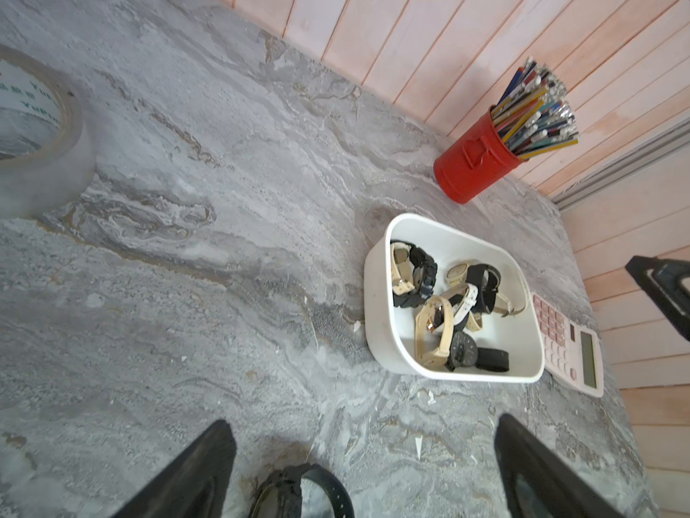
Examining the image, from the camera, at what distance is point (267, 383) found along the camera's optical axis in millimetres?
248

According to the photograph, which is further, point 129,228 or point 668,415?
point 668,415

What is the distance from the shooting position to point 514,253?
0.519 metres

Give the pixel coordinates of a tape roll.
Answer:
(11,135)

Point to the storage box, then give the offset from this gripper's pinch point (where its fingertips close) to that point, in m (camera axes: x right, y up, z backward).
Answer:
[376, 309], offset (0.024, 0.006, -0.186)

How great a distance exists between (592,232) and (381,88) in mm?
611

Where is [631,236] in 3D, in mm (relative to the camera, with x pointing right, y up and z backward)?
(646, 47, -611)

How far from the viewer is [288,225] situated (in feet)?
1.028

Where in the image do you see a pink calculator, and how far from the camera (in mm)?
[571,345], 459 mm

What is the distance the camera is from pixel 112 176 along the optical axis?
0.252 metres

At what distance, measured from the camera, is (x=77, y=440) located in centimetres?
18.7

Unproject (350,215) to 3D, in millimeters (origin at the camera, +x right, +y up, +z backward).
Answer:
(8, 50, -360)

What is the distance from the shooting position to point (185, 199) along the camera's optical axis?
273mm

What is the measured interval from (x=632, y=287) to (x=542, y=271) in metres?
0.253

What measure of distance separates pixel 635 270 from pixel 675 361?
0.508 meters

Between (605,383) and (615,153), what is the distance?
0.472 metres

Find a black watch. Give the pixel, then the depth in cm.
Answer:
[294,490], 18.9 cm

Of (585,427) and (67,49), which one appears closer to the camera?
(67,49)

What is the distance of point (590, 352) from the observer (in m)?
0.457

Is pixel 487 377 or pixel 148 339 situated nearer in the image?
pixel 148 339

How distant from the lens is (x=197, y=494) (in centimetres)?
7.5
